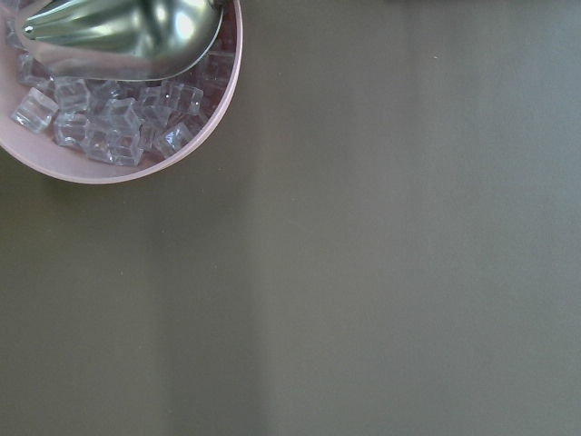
- the surface at x=408, y=237 camera depth: 14.6 inches
- more remote of the surface at x=122, y=77 and the surface at x=472, y=189: The surface at x=472, y=189
- the surface at x=8, y=34 camera range: 12.6 inches
- the surface at x=21, y=257 observed depth: 15.2 inches
- camera depth of the surface at x=100, y=323: 15.2 inches
- the surface at x=48, y=325 camera range: 15.2 inches
- range the surface at x=48, y=325 to the surface at x=100, y=323: 1.9 inches
